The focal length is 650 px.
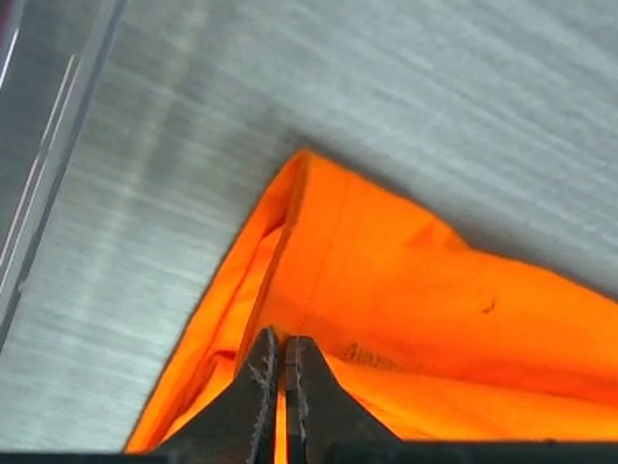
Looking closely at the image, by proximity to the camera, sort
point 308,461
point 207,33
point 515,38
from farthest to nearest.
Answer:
point 515,38
point 207,33
point 308,461

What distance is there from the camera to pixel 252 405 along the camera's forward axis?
0.327 ft

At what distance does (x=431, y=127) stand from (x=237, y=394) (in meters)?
0.13

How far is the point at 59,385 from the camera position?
20.9cm

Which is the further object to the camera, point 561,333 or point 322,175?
point 561,333

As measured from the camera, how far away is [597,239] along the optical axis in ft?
0.78

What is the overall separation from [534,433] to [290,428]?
0.599ft

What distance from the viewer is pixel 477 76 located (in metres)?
0.20

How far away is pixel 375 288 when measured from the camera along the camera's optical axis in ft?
0.69

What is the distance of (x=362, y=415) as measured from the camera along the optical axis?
9.5 cm

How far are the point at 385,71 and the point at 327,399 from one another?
0.397 feet

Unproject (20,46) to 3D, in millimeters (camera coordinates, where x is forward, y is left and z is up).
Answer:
(170, 76, 48)

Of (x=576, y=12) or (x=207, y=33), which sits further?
(x=576, y=12)

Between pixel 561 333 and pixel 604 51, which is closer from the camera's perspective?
pixel 604 51

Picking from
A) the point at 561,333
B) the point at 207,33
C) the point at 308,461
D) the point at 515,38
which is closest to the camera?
the point at 308,461

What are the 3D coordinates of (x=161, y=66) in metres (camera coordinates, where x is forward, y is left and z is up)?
(0.180, 0.041, 0.045)

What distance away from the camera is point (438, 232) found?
0.21 metres

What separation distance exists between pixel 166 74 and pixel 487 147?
10.4cm

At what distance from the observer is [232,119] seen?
0.19 metres

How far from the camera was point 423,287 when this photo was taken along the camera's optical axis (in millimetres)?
217

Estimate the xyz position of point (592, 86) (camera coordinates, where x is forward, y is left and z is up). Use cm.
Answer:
(21.3, -9.2, 4.7)

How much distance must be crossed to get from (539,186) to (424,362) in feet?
0.24

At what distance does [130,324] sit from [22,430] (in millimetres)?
54
